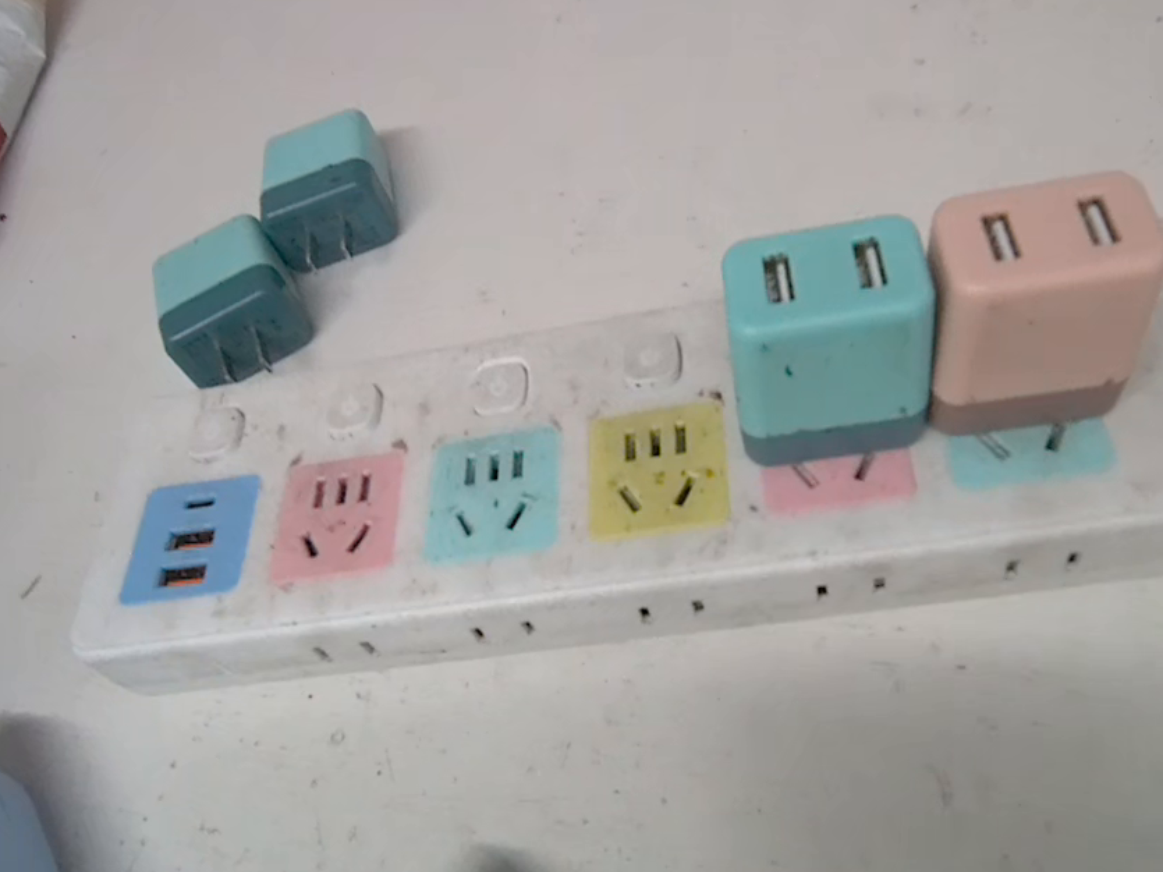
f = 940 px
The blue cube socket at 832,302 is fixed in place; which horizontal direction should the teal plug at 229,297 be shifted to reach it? right
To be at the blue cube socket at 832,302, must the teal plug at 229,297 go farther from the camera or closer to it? closer
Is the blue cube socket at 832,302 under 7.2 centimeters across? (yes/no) yes
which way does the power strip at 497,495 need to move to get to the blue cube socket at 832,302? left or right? right
